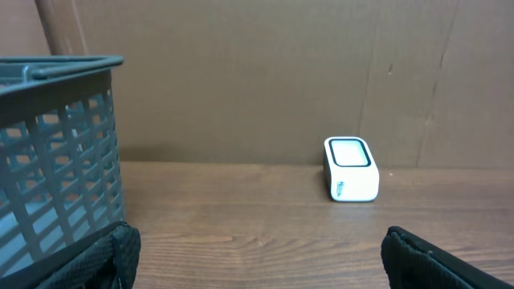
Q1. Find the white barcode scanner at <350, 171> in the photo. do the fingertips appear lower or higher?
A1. The fingertips are lower in the photo.

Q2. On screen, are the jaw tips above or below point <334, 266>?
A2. The jaw tips appear above point <334, 266> in the picture.

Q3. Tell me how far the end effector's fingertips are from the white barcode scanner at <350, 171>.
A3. Something like 429 mm.

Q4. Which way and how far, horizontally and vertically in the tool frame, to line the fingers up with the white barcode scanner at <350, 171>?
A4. Shift 173 mm right and 186 mm down.

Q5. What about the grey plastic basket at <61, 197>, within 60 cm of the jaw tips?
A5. Yes.

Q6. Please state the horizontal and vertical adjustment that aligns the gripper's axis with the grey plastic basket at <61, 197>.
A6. Go 205 mm left and 96 mm down.

